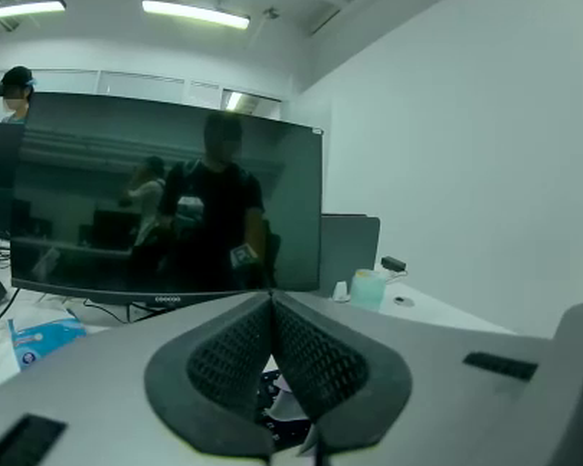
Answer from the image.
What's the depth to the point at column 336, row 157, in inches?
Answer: 90.9 inches
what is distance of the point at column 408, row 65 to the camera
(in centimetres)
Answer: 139.3 centimetres
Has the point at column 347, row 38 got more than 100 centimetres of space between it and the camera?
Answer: yes
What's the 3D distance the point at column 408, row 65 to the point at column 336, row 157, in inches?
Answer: 46.5 inches
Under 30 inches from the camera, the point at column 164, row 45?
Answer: no
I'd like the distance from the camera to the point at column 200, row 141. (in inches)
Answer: 13.7 inches
